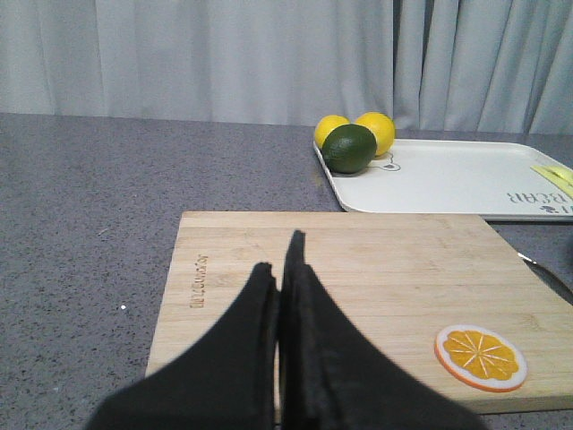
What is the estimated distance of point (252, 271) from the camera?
0.118 metres

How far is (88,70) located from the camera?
751 millimetres

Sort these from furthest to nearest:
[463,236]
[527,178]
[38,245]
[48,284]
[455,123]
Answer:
[455,123]
[527,178]
[463,236]
[38,245]
[48,284]

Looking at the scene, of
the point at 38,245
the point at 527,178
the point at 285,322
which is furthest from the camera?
the point at 527,178

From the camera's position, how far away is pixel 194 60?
0.763m

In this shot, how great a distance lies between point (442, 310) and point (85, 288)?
28.9cm

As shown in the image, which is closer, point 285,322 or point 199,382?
point 199,382

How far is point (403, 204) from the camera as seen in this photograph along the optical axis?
54.5 centimetres

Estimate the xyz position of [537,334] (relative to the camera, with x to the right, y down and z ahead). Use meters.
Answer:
(0.185, 0.103, 0.326)

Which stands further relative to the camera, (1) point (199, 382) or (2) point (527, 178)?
(2) point (527, 178)

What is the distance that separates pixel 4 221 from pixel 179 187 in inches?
7.37

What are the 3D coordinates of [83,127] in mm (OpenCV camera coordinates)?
(-339, -112, 737)

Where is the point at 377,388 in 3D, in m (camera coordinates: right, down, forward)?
(0.013, 0.029, 0.066)

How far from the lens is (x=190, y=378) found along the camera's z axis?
0.065 m

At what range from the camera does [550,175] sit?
0.661 m

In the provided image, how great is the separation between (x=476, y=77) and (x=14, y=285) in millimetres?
798

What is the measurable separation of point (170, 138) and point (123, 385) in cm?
49.4

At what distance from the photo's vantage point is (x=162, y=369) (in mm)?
68

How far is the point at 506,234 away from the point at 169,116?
0.586 m

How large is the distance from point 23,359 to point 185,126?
21.31 inches

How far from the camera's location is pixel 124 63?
2.466 ft

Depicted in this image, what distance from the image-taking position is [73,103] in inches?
30.59

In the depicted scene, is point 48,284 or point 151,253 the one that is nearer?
point 48,284
